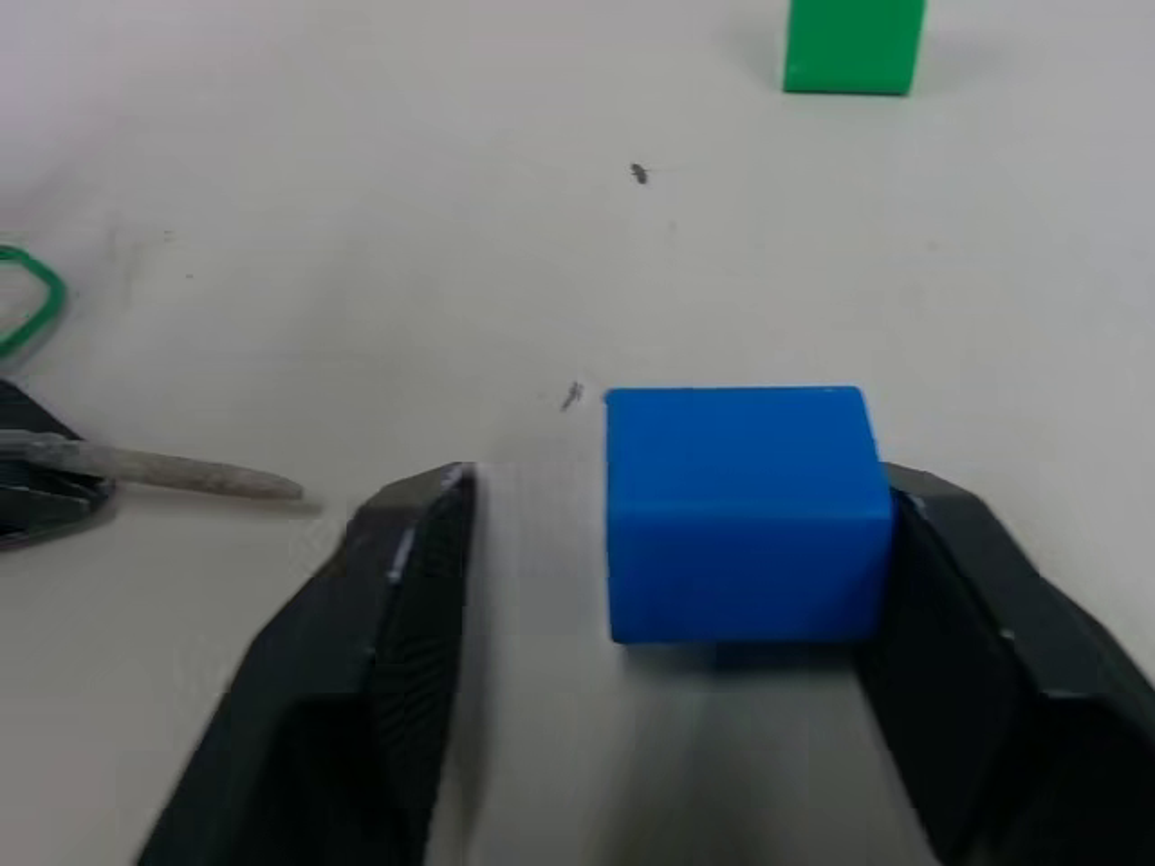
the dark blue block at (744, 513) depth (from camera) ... 7 cm
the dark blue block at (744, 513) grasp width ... 3 cm
